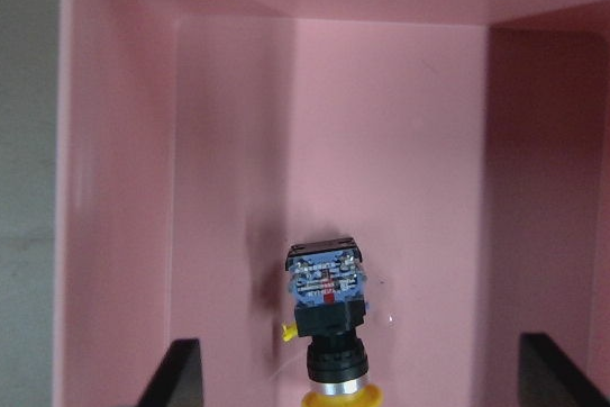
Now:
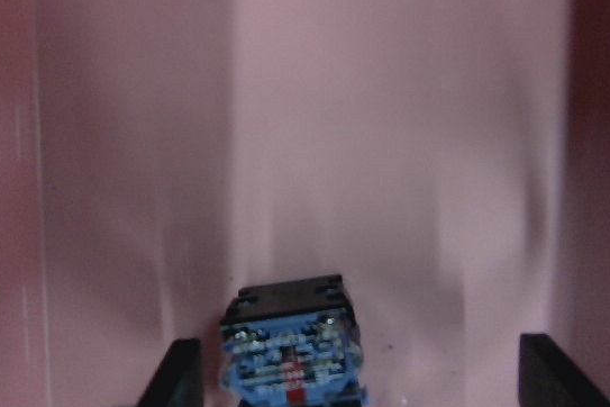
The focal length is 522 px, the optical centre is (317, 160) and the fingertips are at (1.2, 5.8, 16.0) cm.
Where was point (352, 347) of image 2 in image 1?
[360, 270]
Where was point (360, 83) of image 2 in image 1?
[364, 124]
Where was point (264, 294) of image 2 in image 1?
[308, 245]
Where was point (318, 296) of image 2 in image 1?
[341, 244]
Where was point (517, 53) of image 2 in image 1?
[455, 107]
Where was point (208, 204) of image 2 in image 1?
[274, 195]
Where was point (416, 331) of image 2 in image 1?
[397, 273]
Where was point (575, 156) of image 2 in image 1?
[489, 167]
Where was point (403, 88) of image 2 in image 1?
[390, 127]
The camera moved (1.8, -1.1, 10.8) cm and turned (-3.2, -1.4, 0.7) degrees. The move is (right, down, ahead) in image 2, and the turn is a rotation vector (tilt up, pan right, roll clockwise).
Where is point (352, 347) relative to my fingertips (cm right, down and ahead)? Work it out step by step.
Match in image 1: (360, 270)
Lens distortion: small
Without the rotation = (360, 270) rotated by (3.2, 1.4, -0.7) degrees = (374, 239)
Disparity in y = 239 - 347 = -108 px
Pixels from centre = 239 - 160 = 79 px
Depth = (focal length * move down - pixels from centre * move ahead) / disparity = (522 * (-1.1) - 79 * 10.8) / (-108) = (-574.2 - 853.2) / (-108) = -1427.4 / (-108) = 13.2 cm
Right of the camera = (x - centre x) * depth / focal length = (352 - 317) * 13.2 / 522 = 0.9 cm
Down from the camera = (y - centre y) * depth / focal length = (347 - 160) * 13.2 / 522 = 4.7 cm
From the fingertips = (right, down, depth) - fingertips = (0.9, 4.7, 13.2) - (1.2, 5.8, 16.0) = (-0.3, -1.1, -2.8) cm
Between the fingers? maybe
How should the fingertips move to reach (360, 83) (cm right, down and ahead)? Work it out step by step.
Match in image 1: (364, 124)
Lens distortion: small, but there's too little parallax to triangulate reliably
Depth by eye ≈ 15.4 cm
Right of the camera = (x - centre x) * depth / focal length = (360 - 317) * 15.4 / 522 = 1.3 cm
Down from the camera = (y - centre y) * depth / focal length = (83 - 160) * 15.4 / 522 = -2.3 cm
From the fingertips = (right, down, depth) - fingertips = (1.3, -2.3, 15.4) - (1.2, 5.8, 16.0) = (0.1, -8.1, -0.6) cm
Between the fingers? no
